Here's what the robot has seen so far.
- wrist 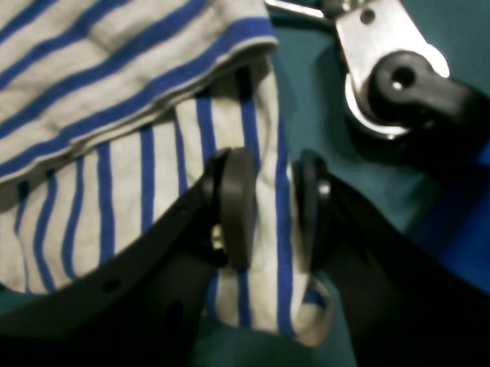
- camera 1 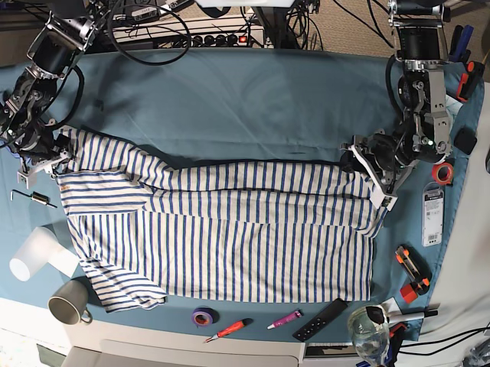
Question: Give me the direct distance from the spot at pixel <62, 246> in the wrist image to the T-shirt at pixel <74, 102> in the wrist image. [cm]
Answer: 6.9 centimetres

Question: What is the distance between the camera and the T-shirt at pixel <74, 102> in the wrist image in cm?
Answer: 12.6 centimetres

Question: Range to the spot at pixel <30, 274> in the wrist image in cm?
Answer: 15.4 centimetres

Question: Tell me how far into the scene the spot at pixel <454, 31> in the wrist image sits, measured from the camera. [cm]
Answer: 9.4 centimetres

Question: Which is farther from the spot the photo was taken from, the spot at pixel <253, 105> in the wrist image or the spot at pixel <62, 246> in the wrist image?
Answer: the spot at pixel <62, 246> in the wrist image

